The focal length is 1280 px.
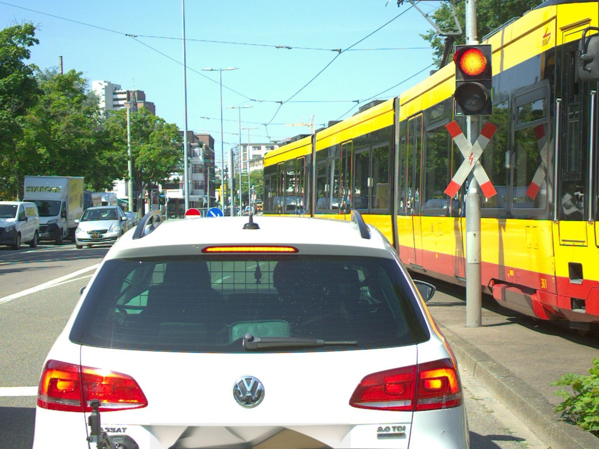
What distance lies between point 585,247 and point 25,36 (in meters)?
47.0

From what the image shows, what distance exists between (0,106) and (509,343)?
45.1 m

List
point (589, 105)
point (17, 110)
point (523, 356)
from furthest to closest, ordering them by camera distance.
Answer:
point (17, 110), point (589, 105), point (523, 356)

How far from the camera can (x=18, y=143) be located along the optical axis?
182 feet

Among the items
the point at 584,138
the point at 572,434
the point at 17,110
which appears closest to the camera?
the point at 572,434

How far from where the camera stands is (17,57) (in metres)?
55.1

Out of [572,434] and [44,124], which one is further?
[44,124]

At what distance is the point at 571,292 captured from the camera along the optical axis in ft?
39.1

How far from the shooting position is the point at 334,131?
31.8 metres

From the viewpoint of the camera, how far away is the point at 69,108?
65.5 m

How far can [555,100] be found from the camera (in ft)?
42.1

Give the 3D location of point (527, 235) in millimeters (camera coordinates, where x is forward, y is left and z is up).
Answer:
(13388, -2374, -113)

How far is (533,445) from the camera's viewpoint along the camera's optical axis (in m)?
8.10

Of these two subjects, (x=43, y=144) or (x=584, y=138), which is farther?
(x=43, y=144)

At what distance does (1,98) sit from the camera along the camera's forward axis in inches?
2154

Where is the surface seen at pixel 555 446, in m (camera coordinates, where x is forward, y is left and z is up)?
(8.01, -1.59, -1.38)

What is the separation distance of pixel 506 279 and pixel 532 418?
18.7 ft

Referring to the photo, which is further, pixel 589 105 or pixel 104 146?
pixel 104 146

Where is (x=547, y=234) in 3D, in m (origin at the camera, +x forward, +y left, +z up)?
(12.72, -2.45, -0.10)

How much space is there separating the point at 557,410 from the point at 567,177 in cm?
389

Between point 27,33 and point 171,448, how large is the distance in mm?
53756

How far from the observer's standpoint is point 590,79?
13.1m

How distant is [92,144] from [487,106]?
5434 centimetres
